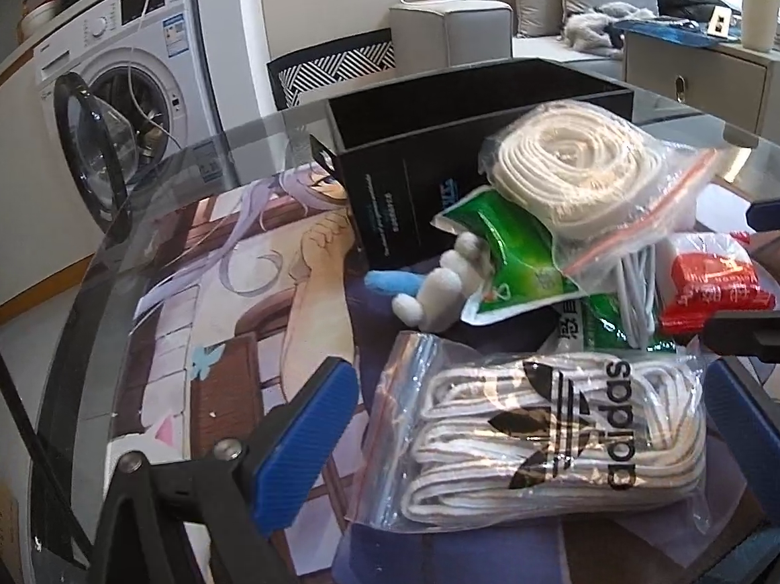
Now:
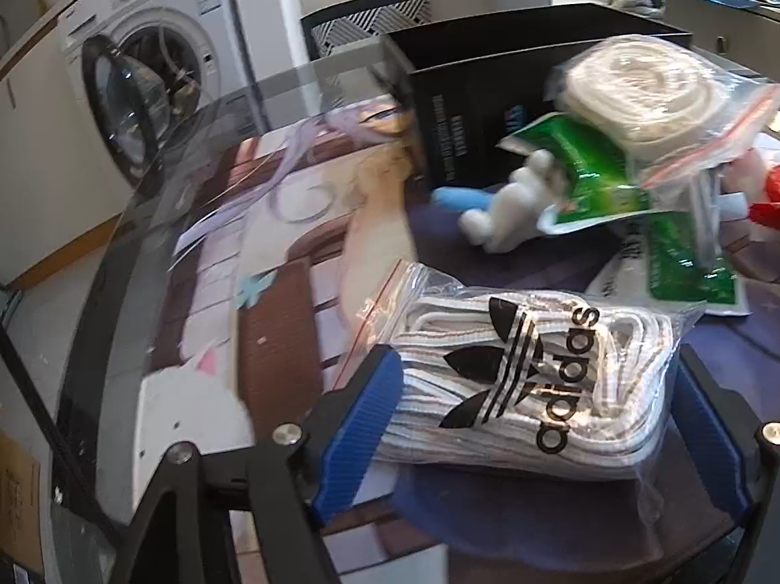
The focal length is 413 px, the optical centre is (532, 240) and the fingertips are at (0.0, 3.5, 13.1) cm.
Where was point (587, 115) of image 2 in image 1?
[514, 194]
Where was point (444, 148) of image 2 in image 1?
[379, 225]
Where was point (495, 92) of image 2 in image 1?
[430, 163]
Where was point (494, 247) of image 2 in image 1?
[427, 329]
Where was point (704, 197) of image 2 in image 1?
[630, 278]
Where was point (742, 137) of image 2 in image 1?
[673, 211]
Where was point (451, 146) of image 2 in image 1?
[385, 223]
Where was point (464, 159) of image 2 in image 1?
[398, 236]
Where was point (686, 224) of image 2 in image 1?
[616, 303]
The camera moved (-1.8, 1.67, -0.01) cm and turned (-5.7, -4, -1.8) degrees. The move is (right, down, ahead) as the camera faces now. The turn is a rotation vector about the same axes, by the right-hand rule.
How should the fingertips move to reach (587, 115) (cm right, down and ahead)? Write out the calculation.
In image 1: (514, 194)
Lens distortion: small
Corrected for the turn = (514, 194) rotated by (5.7, 4, 1.8) degrees = (545, 152)
Shift in x = 545 − 587 = -42 px
Pixels from centre = 545 − 532 = 13 px
Depth = (focal length × move right − pixels from centre × move ahead) / shift = (413 × (-1.8) − 13 × (-0.01)) / (-42) = (-743.4 − (-0.13)) / (-42) = -743.27 / (-42) = 17.7 cm
Right of the camera ≈ 2.5 cm
Down from the camera ≈ -5.6 cm
Offset = (right, down, depth) − fingertips = (2.5, -5.6, 17.7) − (0.0, 3.5, 13.1) = (2.5, -9.1, 4.6) cm
Between the fingers? no
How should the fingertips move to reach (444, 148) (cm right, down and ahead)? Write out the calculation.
In image 1: (379, 225)
Lens distortion: too large to triangulate
Depth by eye ≈ 20.2 cm
Right of the camera = (x − centre x) × depth / focal length = (444 − 532) × 20.2 / 413 = -4.3 cm
Down from the camera = (y − centre y) × depth / focal length = (148 − 240) × 20.2 / 413 = -4.5 cm
Offset = (right, down, depth) − fingertips = (-4.3, -4.5, 20.2) − (0.0, 3.5, 13.1) = (-4.3, -8.0, 7.1) cm
Between the fingers? no
